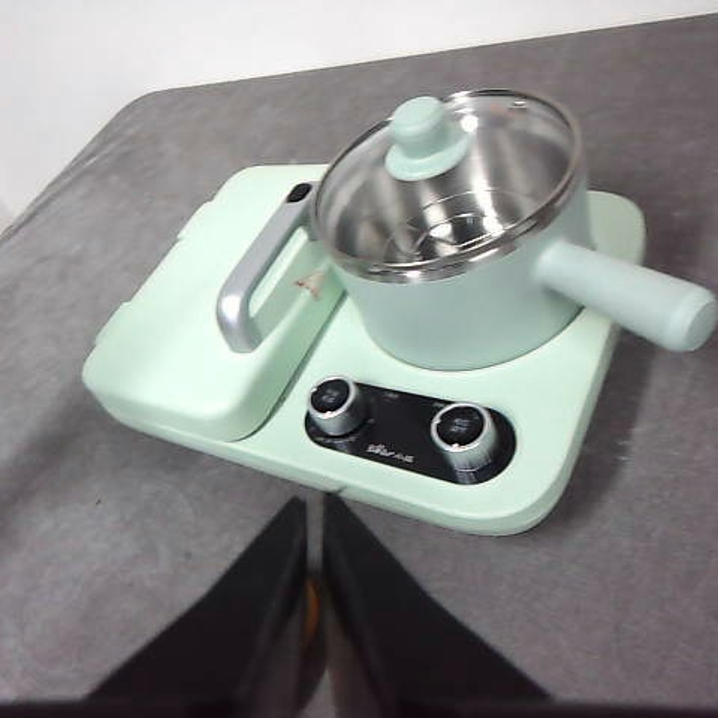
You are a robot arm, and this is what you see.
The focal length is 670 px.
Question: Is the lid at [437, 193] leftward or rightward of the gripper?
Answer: Right.

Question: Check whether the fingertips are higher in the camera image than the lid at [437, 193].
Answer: No.

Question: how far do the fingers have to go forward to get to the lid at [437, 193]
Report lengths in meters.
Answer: About 0.286 m.

